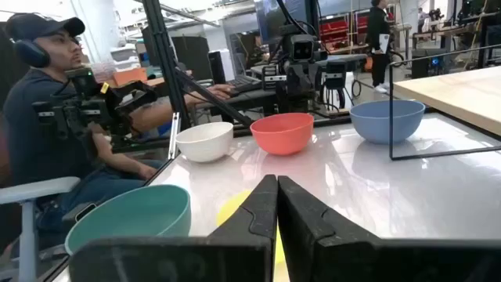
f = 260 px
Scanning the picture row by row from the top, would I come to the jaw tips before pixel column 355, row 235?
Yes.
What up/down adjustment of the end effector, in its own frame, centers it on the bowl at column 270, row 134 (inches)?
4.7 in down.
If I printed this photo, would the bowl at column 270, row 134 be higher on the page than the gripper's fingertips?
Yes.
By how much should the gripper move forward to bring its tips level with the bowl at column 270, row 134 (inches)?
Around 16.8 in.
